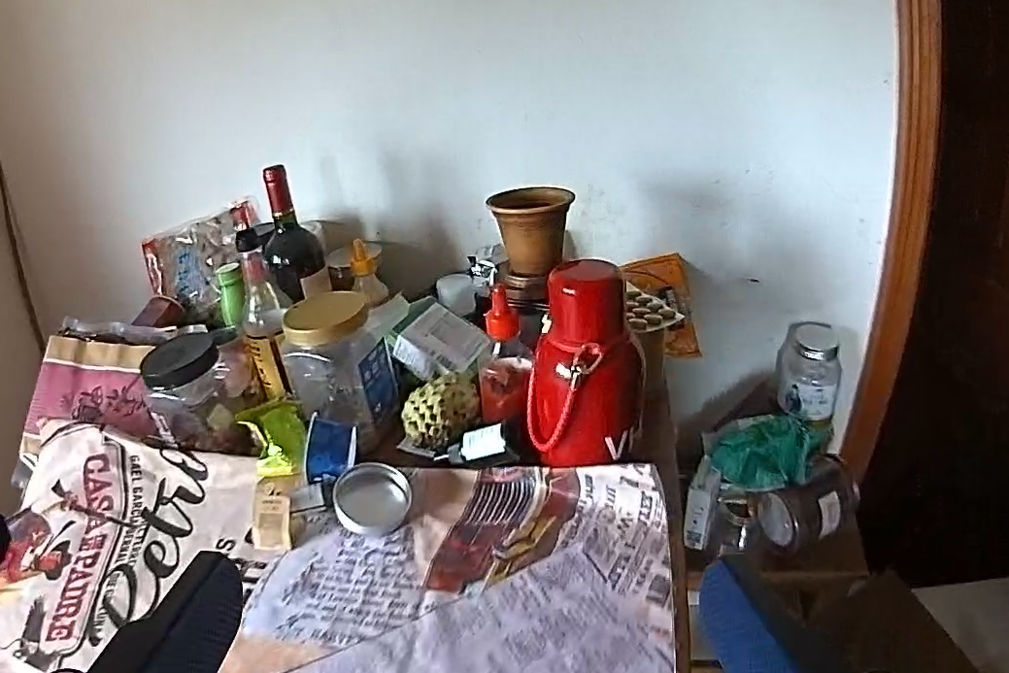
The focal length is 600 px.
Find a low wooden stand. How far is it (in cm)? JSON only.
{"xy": [830, 556], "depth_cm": 72.6}
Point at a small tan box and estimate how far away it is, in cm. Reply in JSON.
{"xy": [273, 517], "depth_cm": 54.9}
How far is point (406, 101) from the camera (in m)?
0.721
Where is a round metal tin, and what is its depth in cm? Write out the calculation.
Location: (373, 499)
Endpoints: (331, 496), (412, 501)
Size in the image = sqrt((412 - 331)^2 + (501 - 496)^2) = 81 px
Real size: about 7.7 cm
Distance = focal length * real size / size in the image = 600 * 7.7 / 81 = 57.0 cm
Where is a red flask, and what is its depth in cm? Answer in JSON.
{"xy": [582, 361], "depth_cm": 47.4}
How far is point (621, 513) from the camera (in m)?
0.523
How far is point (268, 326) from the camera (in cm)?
67.5
